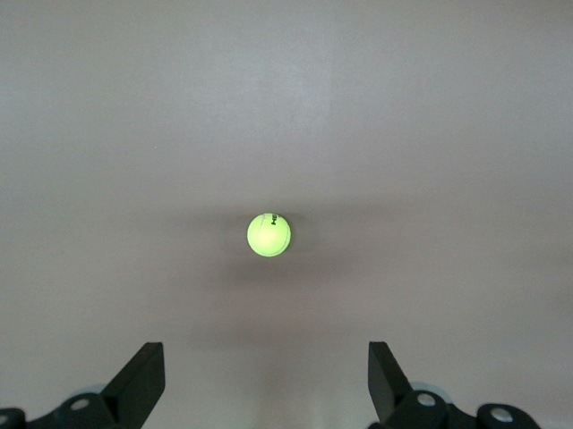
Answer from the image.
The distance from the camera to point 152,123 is 0.528 metres.
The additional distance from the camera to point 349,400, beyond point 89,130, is 0.104 metres.
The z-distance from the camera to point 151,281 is 0.582 metres.
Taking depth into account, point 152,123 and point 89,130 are 0.098 metres apart.
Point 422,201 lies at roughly 0.556 metres from the camera.
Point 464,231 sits 0.567 metres from the camera.
